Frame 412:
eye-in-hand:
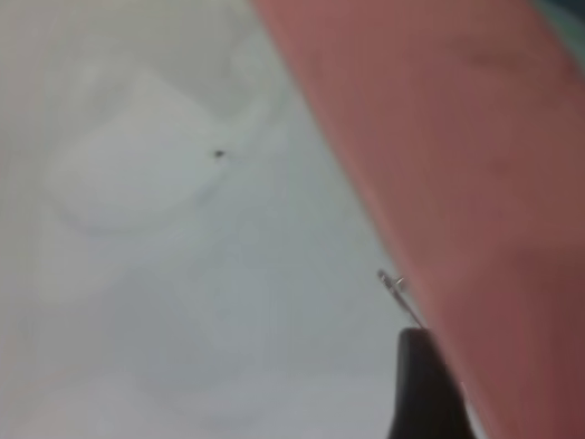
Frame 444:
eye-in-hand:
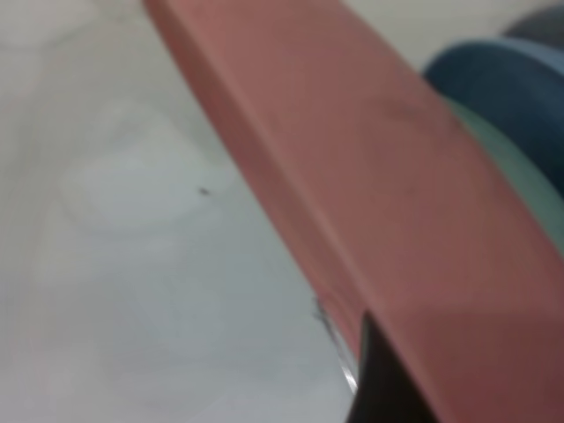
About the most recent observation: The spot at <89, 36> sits 0.460 m from the camera.
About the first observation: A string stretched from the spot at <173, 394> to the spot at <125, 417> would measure 0.029 m.
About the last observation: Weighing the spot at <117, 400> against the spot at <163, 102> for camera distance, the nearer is the spot at <117, 400>.
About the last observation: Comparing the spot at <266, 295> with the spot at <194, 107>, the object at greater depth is the spot at <194, 107>.
